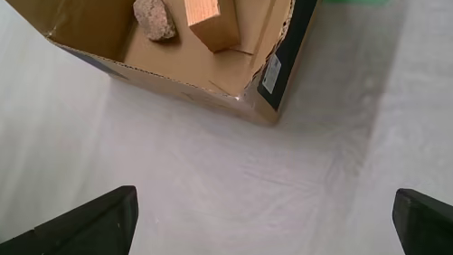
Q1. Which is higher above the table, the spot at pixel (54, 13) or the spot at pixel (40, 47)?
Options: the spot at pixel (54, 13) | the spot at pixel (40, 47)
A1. the spot at pixel (54, 13)

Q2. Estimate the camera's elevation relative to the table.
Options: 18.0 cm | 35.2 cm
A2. 35.2 cm

